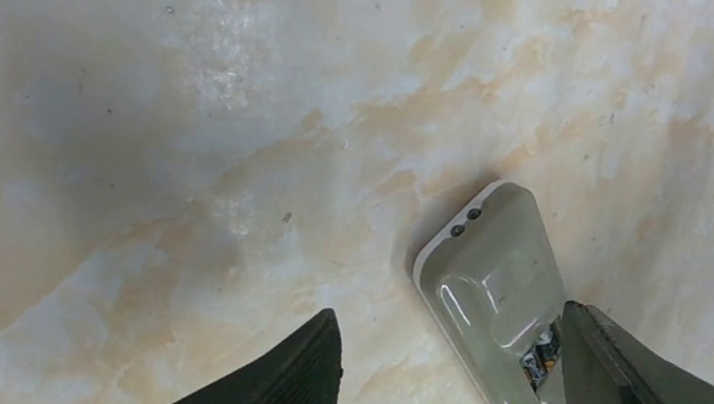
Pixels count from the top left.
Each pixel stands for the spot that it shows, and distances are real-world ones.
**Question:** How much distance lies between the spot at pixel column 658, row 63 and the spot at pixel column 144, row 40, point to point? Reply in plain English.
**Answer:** Looks like 20.0 cm.

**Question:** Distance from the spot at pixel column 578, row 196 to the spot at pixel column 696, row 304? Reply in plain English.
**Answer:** Roughly 17.9 cm.

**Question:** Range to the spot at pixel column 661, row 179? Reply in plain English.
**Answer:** I'd say 27.7 cm.

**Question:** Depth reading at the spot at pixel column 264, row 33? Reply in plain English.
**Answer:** It's roughly 14.9 cm from the lens.

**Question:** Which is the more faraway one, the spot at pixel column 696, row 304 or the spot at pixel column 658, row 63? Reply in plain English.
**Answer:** The spot at pixel column 696, row 304 is farther.

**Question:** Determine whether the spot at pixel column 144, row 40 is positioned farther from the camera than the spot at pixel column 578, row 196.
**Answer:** No.

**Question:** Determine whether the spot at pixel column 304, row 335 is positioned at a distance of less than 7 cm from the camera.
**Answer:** No.

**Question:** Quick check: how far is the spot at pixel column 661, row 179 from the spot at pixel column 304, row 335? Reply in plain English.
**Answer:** The distance is about 21.8 cm.

